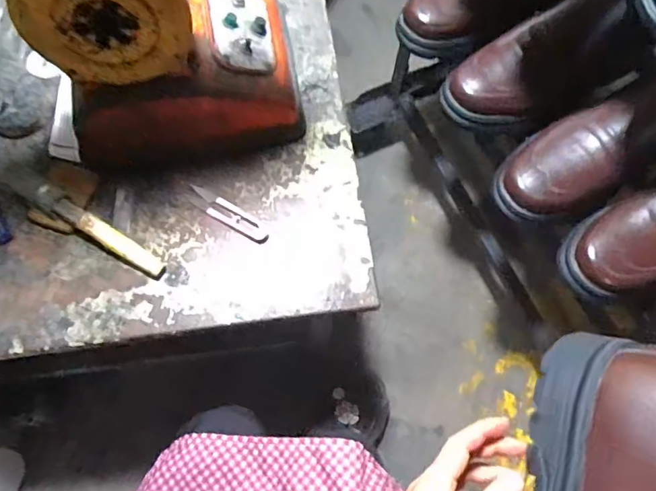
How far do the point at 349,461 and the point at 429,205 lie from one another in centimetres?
67.0

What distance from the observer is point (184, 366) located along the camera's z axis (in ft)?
2.633

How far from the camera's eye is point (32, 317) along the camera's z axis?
1.557 feet

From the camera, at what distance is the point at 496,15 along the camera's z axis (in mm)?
606

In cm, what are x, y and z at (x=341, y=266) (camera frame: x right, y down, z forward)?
(1.3, 2.2, 51.2)

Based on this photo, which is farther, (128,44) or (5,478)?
(5,478)

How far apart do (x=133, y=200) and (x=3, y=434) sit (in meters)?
0.434

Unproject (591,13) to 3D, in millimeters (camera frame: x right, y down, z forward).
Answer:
(289, -253, 571)

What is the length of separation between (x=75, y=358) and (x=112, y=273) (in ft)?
1.000

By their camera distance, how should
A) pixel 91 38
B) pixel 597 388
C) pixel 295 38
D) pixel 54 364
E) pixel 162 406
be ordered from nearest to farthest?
pixel 597 388, pixel 91 38, pixel 295 38, pixel 54 364, pixel 162 406

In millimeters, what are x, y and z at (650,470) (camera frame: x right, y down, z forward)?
(180, 126, 276)

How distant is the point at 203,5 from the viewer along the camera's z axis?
1.722ft

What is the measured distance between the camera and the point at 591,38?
591 millimetres

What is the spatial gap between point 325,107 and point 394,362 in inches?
18.44

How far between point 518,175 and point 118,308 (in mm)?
429

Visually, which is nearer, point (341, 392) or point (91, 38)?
point (91, 38)

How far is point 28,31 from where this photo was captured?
0.413 meters

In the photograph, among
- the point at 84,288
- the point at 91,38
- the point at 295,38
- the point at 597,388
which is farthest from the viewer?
the point at 295,38

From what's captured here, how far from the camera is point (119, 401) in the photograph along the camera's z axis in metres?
0.782

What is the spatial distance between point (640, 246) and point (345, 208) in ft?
0.966

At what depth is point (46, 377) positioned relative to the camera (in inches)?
28.06

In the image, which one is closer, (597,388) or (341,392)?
(597,388)

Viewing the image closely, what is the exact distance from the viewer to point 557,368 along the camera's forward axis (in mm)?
323
